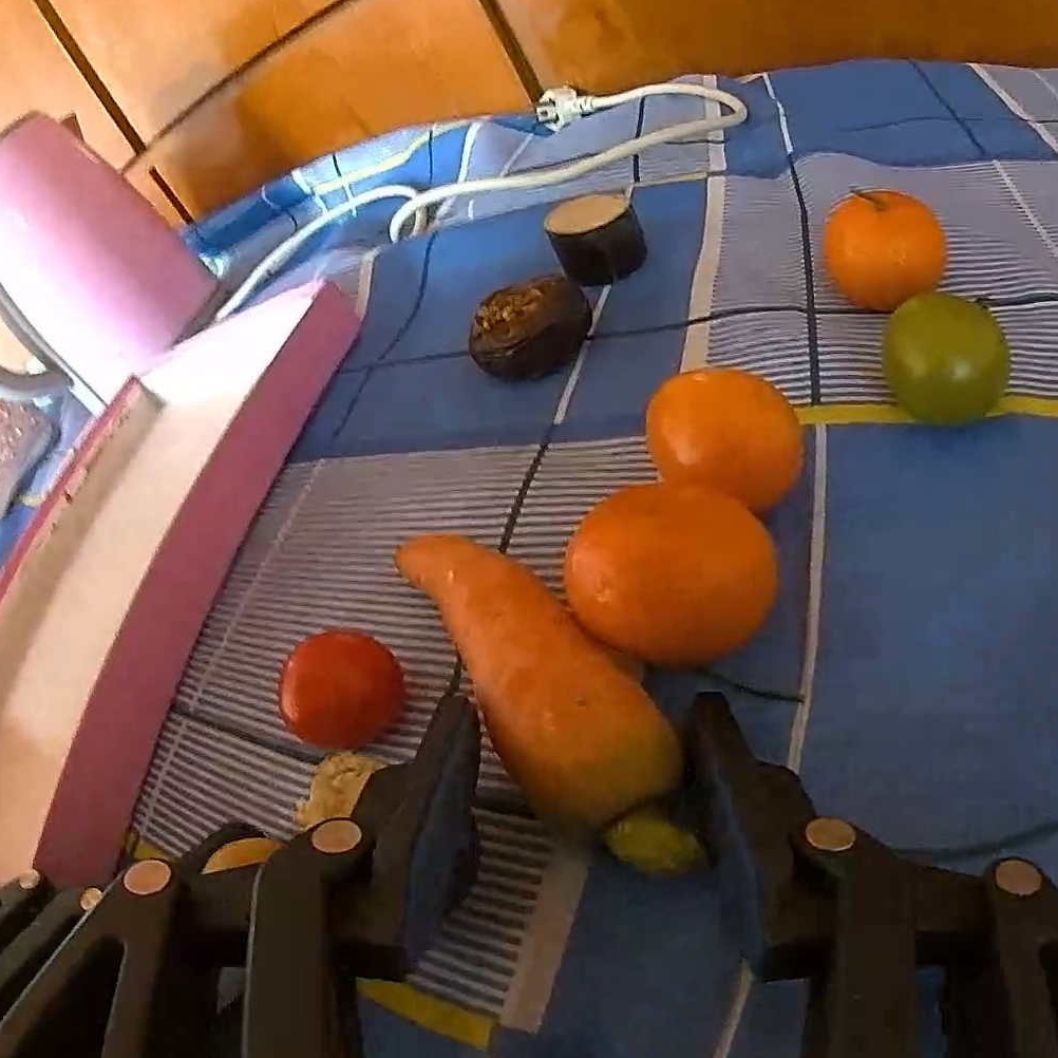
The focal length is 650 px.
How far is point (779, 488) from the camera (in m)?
0.139
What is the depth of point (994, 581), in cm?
11.7
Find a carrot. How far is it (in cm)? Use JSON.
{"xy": [580, 733], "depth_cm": 10.2}
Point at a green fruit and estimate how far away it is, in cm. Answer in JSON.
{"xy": [943, 346], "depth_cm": 13.0}
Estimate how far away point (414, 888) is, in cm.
7.1
